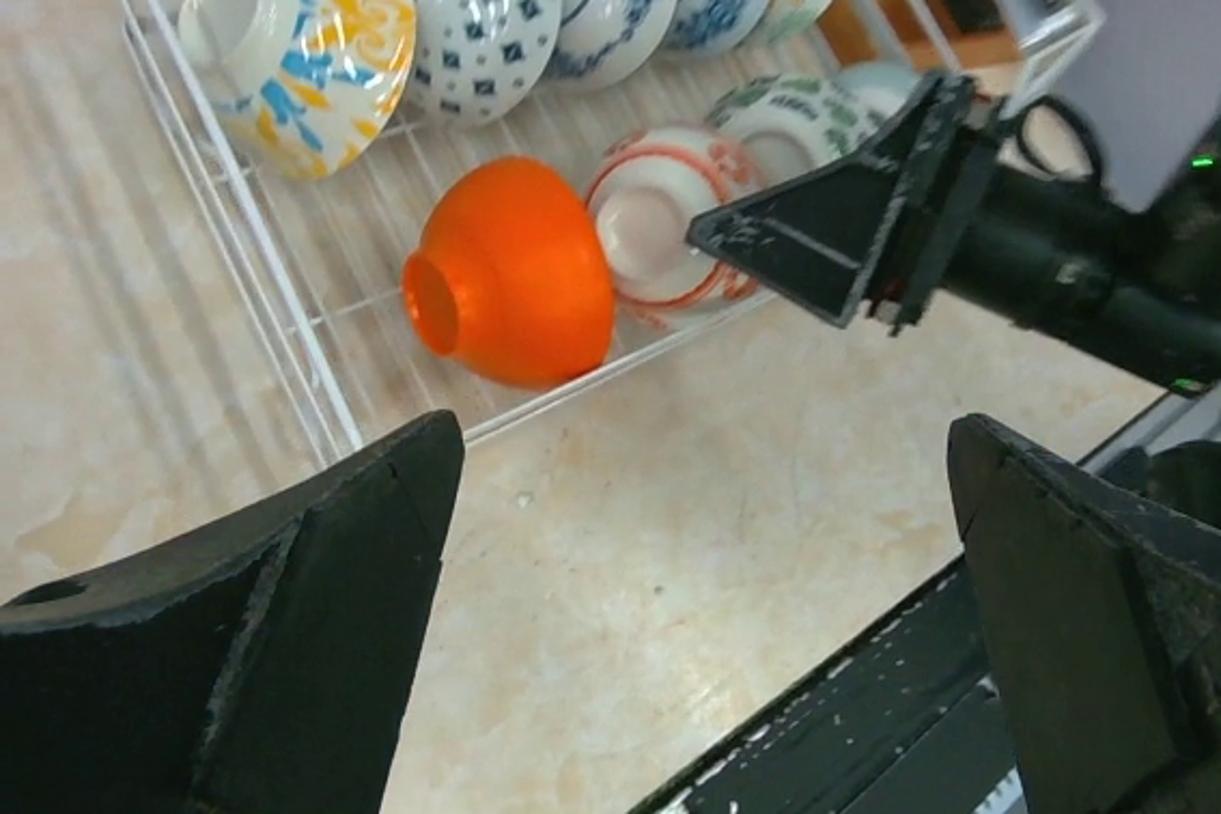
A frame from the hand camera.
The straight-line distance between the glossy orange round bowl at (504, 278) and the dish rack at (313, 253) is 15.5 centimeters.
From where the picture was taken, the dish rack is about 45.4 centimeters away.
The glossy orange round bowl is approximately 9.0 centimeters in width.
